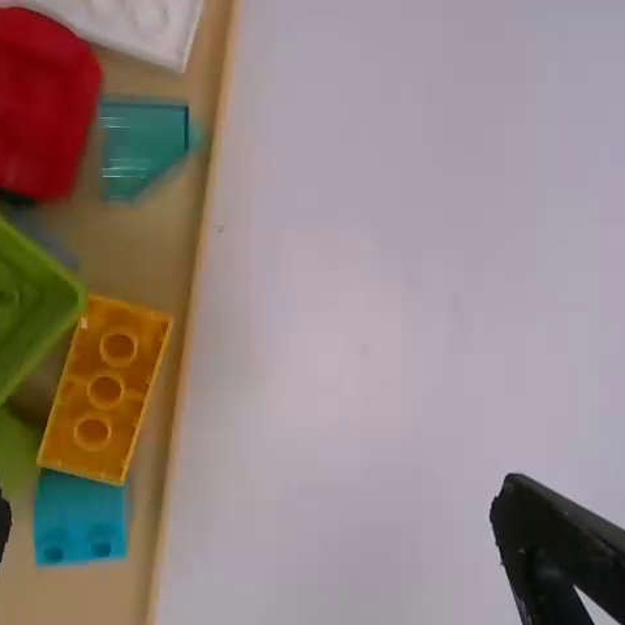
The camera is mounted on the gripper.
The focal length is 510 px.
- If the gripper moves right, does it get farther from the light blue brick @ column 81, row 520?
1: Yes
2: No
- 1
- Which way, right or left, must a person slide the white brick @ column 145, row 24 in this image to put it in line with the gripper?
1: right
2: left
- 1
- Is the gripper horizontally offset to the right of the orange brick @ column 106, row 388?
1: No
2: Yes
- 2
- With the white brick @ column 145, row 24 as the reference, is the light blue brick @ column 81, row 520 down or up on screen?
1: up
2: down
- 2
